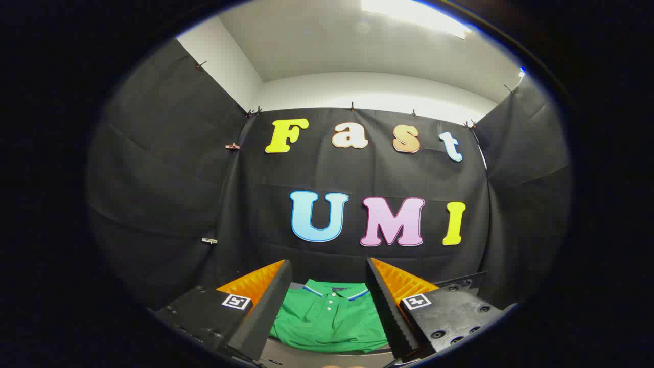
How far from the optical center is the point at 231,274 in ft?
2.390

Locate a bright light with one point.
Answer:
(414,15)

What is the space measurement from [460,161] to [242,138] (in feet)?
5.352

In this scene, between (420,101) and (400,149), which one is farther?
(420,101)

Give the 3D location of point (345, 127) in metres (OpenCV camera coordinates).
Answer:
(0.089, -0.453, 1.033)

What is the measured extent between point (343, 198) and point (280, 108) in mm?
1262

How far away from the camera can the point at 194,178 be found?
669 mm

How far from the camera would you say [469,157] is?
0.892 meters

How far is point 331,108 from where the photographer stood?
1109 millimetres

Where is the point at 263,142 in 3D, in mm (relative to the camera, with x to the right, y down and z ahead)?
(-476, -349, 1049)

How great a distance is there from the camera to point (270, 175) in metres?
0.961

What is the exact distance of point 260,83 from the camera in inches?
65.01

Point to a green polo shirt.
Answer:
(329, 319)

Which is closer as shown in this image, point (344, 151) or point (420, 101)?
point (344, 151)

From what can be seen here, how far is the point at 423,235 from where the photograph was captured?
2.533ft

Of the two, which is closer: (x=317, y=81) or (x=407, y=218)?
(x=407, y=218)

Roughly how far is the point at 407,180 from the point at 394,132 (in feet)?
1.300

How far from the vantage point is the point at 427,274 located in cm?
68.7

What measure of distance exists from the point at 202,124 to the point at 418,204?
1.381 meters
